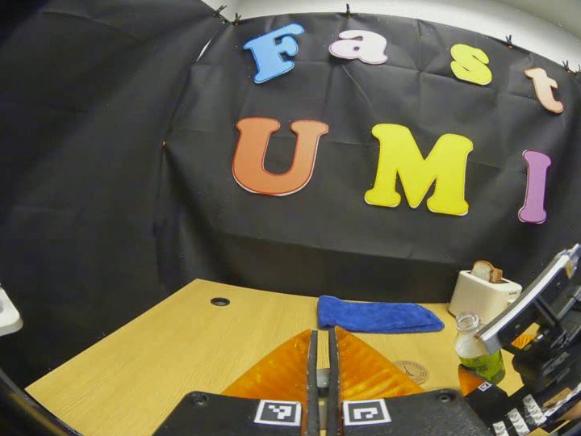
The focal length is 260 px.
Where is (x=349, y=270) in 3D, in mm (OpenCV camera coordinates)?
(172, 176, 736)

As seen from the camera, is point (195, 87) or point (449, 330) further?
point (195, 87)

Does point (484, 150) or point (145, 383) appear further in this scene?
point (484, 150)

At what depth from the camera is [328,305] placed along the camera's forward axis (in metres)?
0.643

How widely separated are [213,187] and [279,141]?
27.8 centimetres

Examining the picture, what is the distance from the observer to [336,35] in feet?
2.681

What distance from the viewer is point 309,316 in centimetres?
62.1

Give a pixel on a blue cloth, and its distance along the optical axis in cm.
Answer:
(378, 315), 59.9 cm

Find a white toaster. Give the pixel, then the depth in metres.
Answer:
[484, 291], 0.483 metres

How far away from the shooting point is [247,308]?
0.637 m

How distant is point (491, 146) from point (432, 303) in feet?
2.105

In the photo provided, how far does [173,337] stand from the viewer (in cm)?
42.4

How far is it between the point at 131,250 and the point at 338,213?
70.0 centimetres

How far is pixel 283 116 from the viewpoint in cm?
83.1

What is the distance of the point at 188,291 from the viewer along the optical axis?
0.689 m

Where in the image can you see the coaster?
[412,371]

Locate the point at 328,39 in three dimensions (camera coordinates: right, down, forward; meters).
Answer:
(0.123, -0.848, 0.822)

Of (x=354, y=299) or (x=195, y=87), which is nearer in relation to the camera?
(x=354, y=299)

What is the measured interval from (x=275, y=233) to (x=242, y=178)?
0.765ft

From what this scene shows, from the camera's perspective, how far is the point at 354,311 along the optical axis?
623 mm

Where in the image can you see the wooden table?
(183,341)

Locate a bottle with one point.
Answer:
(471, 342)
